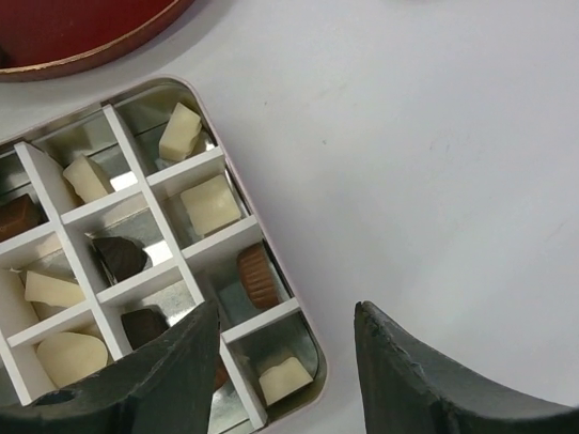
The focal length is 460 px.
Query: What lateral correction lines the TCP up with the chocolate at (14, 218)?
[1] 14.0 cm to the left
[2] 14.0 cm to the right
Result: [1] 14.0 cm to the left
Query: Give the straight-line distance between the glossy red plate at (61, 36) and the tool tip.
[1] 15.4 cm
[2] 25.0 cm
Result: [2] 25.0 cm
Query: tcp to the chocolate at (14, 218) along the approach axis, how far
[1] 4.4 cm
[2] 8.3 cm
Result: [2] 8.3 cm
